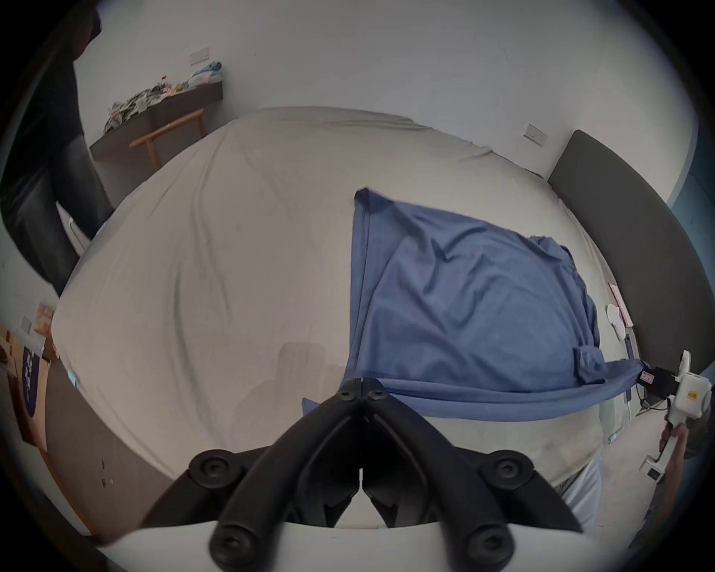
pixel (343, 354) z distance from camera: 26 centimeters.
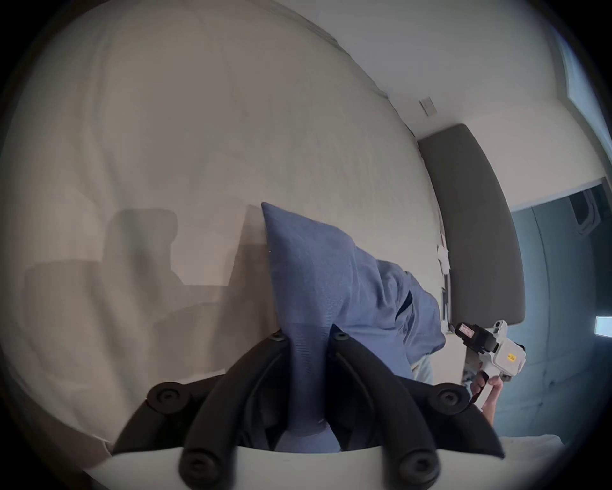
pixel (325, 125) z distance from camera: 28 centimeters.
